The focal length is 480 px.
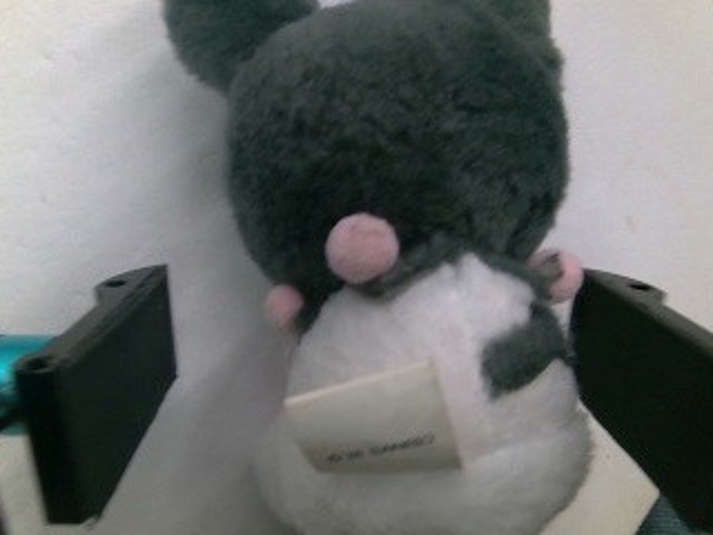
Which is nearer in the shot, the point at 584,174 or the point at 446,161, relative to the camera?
the point at 446,161

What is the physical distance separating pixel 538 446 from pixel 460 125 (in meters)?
0.05

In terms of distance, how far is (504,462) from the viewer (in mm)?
64

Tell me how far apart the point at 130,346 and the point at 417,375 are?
0.151 ft

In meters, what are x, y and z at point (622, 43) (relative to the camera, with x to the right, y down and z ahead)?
(0.080, -0.068, 0.152)

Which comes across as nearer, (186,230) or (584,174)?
(186,230)

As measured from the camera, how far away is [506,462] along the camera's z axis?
64 millimetres

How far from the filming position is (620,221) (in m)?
0.14

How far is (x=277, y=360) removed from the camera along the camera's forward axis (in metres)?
0.12

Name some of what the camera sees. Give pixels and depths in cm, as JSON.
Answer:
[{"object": "grey-and-white plush toy", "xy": [406, 277], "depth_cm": 6.6}]

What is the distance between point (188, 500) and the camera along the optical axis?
10.6 cm

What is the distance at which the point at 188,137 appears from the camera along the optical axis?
4.70 inches

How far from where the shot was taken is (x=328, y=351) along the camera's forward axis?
6.6 centimetres

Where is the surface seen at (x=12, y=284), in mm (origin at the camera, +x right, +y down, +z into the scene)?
(-80, 4, 105)

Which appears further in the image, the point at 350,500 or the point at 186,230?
the point at 186,230

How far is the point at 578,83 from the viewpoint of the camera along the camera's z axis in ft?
0.48

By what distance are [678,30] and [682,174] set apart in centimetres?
4.8

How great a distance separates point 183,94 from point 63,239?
0.05 meters
